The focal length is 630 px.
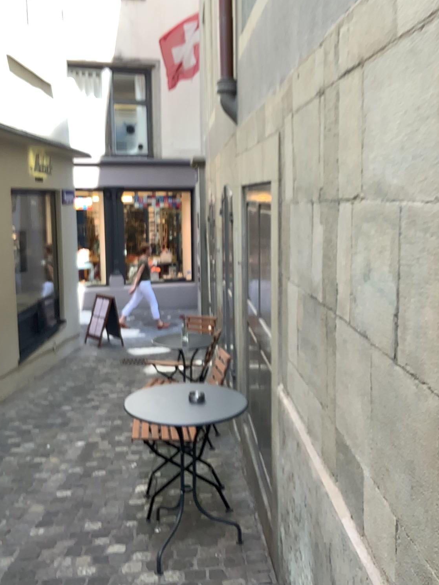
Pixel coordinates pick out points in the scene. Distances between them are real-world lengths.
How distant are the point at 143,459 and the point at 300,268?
2.81 meters

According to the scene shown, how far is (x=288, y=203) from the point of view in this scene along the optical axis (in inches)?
91.4

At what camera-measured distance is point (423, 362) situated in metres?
1.05

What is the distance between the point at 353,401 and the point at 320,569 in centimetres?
58

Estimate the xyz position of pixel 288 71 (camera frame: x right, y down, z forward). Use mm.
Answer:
(247, -794, 2238)

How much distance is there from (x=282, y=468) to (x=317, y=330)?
86 centimetres

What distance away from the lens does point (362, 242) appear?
1.41m

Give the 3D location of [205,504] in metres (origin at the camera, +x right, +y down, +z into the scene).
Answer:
(-0.08, 1.20, 3.61)

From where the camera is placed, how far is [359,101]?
1379 millimetres

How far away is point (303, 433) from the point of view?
212 centimetres

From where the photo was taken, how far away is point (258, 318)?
3.72m

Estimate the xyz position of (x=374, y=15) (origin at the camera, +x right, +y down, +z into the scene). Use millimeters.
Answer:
(312, -560, 1253)

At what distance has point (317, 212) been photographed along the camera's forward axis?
183 centimetres

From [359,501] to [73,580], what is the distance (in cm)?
190

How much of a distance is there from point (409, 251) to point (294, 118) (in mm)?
1182

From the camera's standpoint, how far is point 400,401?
1.17 metres

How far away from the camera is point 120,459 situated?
453cm

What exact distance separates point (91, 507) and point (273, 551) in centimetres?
140
